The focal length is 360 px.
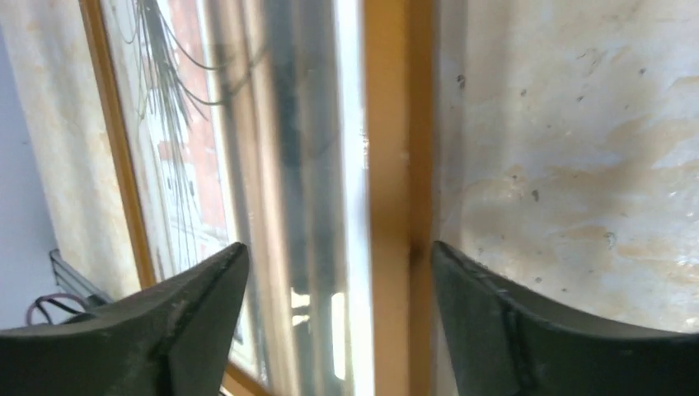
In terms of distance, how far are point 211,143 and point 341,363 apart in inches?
6.96

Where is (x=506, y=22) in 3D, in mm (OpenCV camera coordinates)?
(60, -68, 136)

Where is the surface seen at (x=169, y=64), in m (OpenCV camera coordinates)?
(-0.141, -0.106, 0.276)

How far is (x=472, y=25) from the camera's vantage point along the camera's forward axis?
14.3 cm

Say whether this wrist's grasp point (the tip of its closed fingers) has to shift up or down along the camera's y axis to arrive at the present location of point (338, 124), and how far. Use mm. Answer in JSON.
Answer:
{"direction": "up", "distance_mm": 58}

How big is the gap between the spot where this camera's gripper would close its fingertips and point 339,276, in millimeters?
55

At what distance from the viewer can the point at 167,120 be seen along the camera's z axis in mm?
304

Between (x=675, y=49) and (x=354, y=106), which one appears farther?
(x=354, y=106)

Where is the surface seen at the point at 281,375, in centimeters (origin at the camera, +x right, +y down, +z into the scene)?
(-5.1, 13.1, 26.4)

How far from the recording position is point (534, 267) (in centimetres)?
15.0

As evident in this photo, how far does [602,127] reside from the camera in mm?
125

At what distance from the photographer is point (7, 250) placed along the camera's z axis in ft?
2.095

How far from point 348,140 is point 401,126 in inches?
1.36

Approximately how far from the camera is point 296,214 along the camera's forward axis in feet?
0.701

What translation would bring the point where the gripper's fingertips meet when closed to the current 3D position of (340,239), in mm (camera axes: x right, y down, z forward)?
(-1, 1, 43)

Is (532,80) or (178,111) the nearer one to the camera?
(532,80)

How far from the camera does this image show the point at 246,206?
245 mm

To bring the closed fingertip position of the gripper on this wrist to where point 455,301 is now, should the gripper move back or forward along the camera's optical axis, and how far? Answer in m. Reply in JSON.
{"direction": "back", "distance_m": 0.028}

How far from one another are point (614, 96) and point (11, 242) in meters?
0.884

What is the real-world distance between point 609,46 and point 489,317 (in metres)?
0.101

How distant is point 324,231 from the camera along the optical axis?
20.0 centimetres

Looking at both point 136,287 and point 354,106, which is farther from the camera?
point 136,287

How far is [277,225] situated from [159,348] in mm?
150

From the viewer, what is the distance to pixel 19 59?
20.71 inches

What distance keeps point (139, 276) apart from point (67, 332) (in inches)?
15.27

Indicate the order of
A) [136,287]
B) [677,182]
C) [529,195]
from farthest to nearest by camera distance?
[136,287] → [529,195] → [677,182]

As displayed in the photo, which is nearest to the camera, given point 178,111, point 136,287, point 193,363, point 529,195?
point 193,363
